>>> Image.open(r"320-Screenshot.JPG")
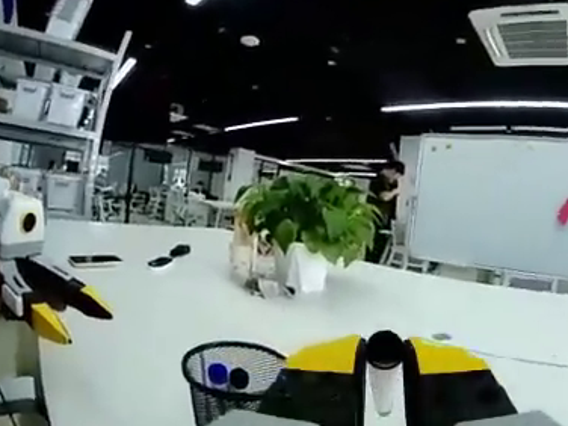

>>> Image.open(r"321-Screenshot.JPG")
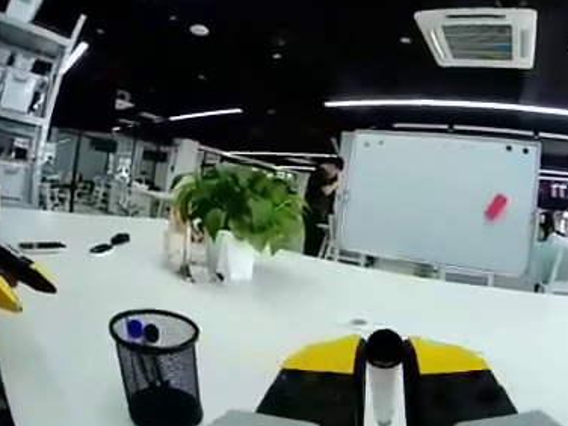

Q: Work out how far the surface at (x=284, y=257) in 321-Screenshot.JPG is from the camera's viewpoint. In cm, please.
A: 130 centimetres
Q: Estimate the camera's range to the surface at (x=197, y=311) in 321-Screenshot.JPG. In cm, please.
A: 58 centimetres
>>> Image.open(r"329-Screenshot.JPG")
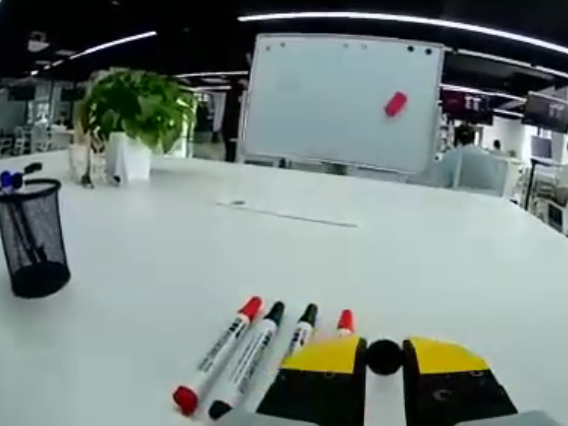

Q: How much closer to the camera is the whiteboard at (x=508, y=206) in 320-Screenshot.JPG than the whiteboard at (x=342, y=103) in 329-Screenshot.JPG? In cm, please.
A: 24 centimetres
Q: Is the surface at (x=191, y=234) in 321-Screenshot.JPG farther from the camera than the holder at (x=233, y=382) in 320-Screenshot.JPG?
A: yes
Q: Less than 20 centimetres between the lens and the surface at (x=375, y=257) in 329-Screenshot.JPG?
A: no
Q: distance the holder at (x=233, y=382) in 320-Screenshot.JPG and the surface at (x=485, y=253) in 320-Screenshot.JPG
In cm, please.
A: 132 centimetres
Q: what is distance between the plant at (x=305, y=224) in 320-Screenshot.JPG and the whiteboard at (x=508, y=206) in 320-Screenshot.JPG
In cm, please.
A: 95 centimetres
